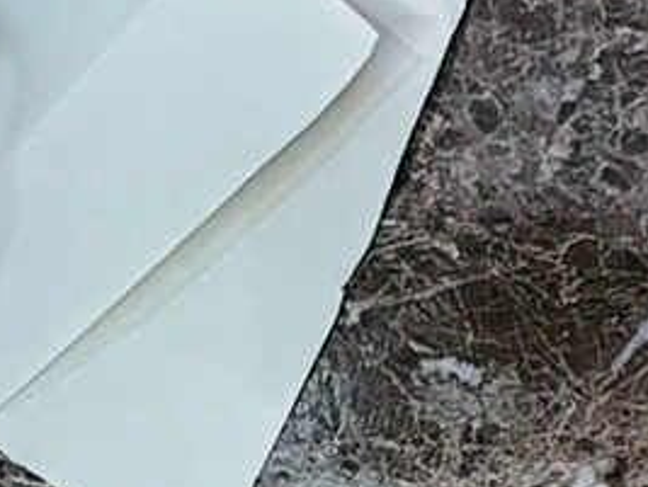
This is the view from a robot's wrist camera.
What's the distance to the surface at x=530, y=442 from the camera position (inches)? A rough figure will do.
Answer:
around 7in
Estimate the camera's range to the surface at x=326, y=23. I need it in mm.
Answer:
around 232mm
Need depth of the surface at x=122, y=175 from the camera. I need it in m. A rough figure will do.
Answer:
around 0.26m
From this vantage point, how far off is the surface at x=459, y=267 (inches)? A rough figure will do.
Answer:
around 8in
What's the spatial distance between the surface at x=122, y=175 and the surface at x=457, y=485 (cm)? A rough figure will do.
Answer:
around 14cm
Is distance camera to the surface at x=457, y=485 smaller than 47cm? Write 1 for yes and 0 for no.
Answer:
1
